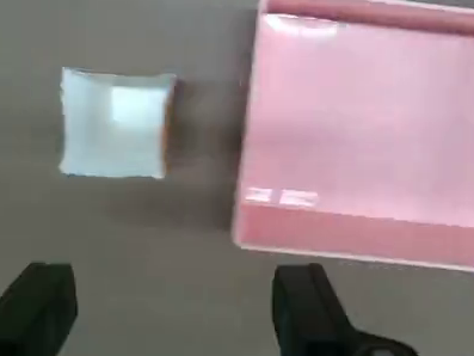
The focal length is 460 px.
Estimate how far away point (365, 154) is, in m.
0.52
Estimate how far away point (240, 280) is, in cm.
54.7
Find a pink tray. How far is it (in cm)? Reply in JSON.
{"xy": [416, 129], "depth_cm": 51.3}
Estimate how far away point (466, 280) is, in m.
0.54
